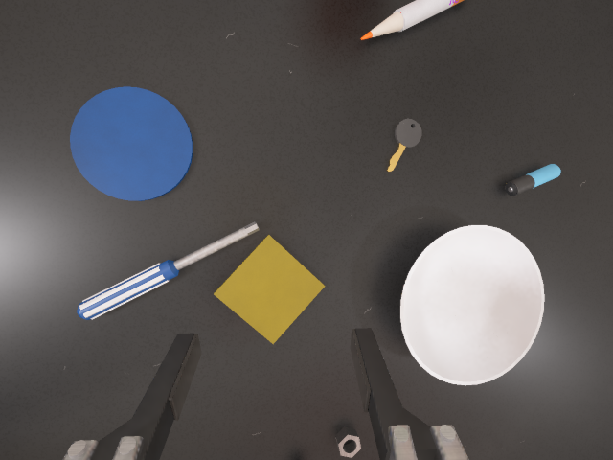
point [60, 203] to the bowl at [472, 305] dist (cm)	35.9
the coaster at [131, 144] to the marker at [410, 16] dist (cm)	24.6
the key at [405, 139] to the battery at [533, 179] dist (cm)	12.7
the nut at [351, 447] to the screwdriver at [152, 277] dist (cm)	22.7
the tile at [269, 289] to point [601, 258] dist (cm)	34.6
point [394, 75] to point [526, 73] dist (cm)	13.6
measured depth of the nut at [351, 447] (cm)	26.9
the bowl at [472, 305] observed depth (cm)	28.5
